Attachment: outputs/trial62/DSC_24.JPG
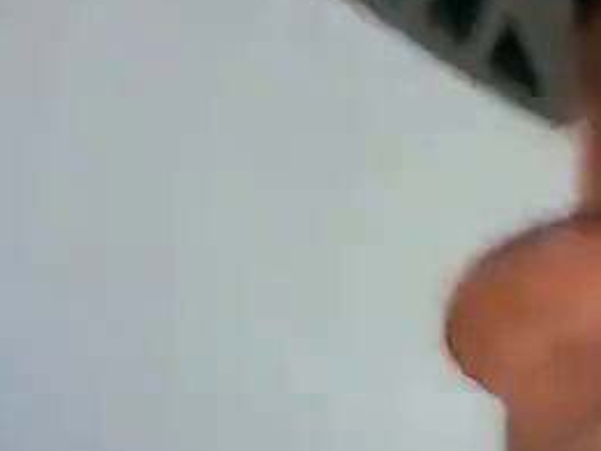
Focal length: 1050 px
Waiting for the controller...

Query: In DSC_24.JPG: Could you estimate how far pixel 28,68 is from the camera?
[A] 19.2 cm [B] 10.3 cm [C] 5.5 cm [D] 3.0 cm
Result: A
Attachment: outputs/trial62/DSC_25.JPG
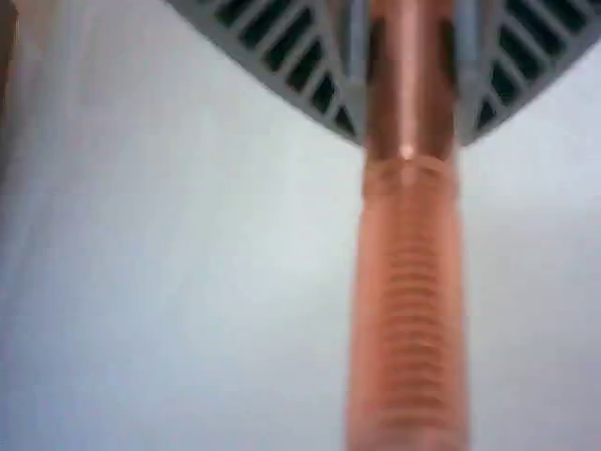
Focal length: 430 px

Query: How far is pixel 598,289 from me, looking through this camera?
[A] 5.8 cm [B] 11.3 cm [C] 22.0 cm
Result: C
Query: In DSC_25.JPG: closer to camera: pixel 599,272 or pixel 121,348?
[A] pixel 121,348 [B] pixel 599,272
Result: A
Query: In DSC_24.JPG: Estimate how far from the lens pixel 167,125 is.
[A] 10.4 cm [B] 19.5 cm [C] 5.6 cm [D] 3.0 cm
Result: B
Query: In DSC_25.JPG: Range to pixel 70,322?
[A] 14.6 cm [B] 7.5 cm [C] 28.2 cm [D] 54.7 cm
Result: A
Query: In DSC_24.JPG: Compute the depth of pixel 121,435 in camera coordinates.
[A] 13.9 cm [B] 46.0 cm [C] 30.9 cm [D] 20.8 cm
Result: D
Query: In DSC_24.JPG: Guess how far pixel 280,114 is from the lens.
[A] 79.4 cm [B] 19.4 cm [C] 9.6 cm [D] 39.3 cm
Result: B
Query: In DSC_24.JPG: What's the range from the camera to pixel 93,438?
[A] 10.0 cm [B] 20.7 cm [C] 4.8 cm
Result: B
